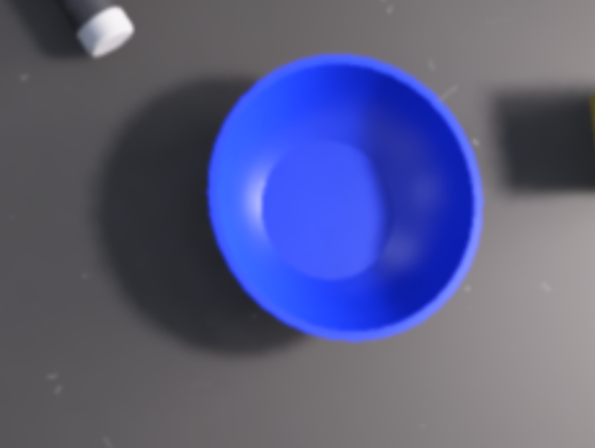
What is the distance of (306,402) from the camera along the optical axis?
1.210ft

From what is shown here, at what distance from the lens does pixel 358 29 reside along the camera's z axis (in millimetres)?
400

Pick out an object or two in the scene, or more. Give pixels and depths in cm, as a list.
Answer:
- bowl [345,198]: 38.2 cm

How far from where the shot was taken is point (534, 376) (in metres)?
0.396

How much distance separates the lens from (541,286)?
404 millimetres

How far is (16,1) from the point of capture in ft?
1.196

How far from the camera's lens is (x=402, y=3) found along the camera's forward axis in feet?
1.334

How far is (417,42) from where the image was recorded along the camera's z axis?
406 mm
